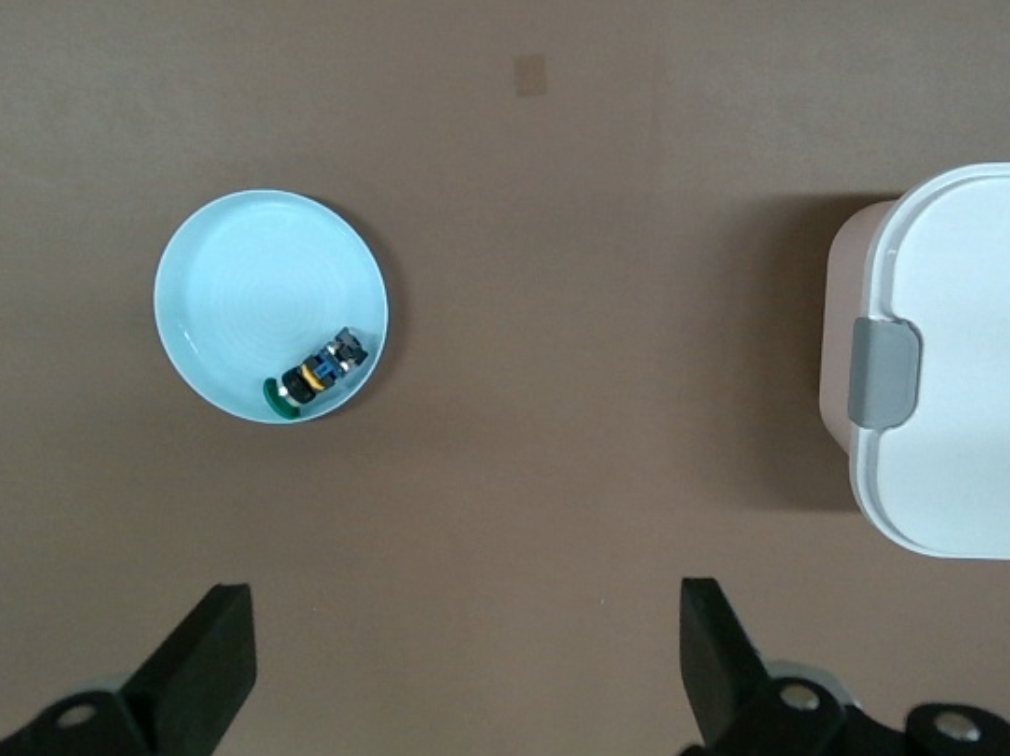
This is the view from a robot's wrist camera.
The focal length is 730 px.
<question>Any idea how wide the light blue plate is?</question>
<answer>My estimate is 18.5 centimetres.</answer>
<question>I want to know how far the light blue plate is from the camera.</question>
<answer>That's 57.8 centimetres.</answer>
